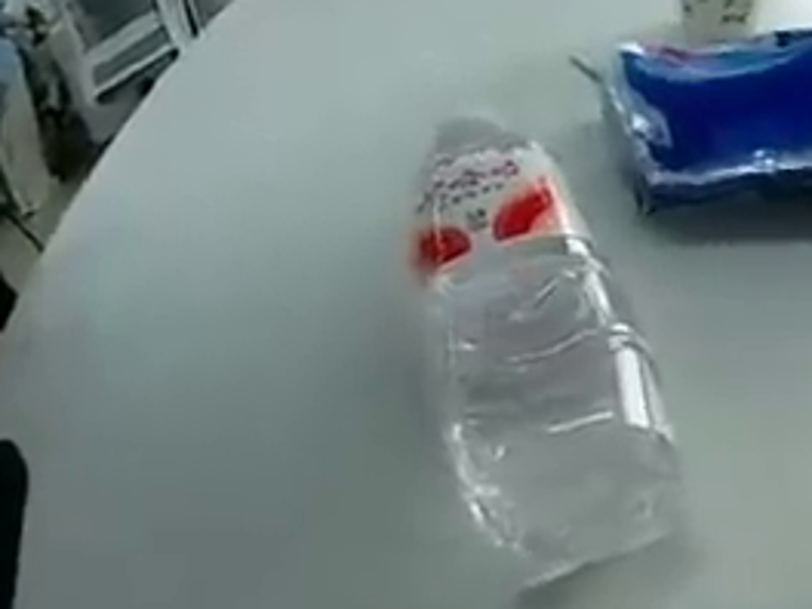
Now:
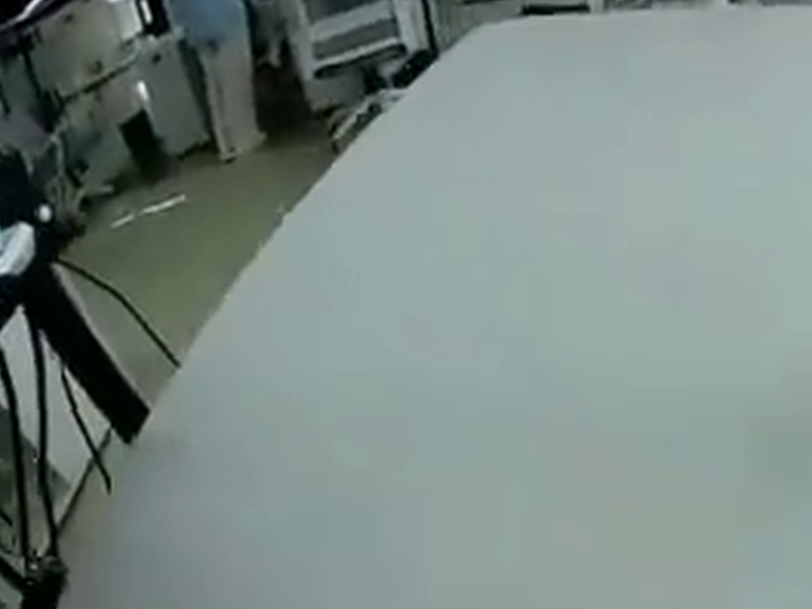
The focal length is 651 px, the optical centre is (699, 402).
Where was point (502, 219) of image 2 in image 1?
[302, 56]
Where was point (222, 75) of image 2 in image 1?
[11, 130]
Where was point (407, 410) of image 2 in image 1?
[250, 150]
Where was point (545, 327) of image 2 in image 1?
[343, 85]
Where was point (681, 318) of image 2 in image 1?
[438, 55]
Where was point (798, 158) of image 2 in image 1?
out of view
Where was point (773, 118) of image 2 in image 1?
out of view
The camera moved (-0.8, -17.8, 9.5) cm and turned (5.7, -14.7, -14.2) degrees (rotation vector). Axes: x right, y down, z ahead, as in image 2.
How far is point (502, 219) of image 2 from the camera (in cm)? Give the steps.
Same point in image 1: (302, 56)
Lens distortion: too large to triangulate
Depth by eye: about 40.0 cm
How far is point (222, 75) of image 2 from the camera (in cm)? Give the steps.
Same point in image 1: (11, 130)
Lens distortion: too large to triangulate
Depth by eye: about 226.7 cm
